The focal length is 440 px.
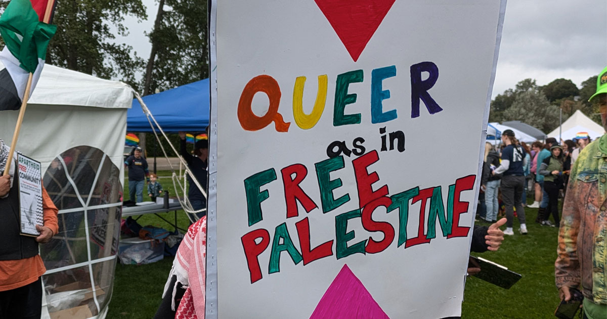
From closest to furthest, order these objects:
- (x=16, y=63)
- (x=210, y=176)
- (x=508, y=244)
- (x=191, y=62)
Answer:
1. (x=210, y=176)
2. (x=16, y=63)
3. (x=508, y=244)
4. (x=191, y=62)

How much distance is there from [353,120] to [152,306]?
4219 mm

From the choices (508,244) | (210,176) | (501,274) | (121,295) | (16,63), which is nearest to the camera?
(210,176)

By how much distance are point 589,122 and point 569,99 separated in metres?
54.3

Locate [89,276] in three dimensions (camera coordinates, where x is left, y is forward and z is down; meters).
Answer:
(1.99, 4.08, 1.08)

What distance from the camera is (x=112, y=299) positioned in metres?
4.95

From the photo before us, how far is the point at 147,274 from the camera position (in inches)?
232

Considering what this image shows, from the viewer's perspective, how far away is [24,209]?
2.54m

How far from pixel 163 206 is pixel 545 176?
7.40 metres

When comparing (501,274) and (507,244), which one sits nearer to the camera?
(501,274)

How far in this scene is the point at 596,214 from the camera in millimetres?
1880

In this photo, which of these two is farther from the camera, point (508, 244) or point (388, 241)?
point (508, 244)

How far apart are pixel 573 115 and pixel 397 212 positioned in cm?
2132

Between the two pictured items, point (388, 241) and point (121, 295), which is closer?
point (388, 241)

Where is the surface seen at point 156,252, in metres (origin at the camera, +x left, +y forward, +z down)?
(2.19, 6.55, 1.39)

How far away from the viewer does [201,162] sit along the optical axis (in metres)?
6.30

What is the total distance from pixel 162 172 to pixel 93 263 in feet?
64.9

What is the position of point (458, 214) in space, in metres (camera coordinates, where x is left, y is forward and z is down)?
(-0.55, 1.55, 0.20)

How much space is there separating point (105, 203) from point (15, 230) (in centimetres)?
173

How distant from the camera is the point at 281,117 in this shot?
49.6 inches

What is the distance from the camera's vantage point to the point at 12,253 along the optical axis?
2.51m

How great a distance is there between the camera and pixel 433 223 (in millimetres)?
1525

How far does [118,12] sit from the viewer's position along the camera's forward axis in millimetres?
17250
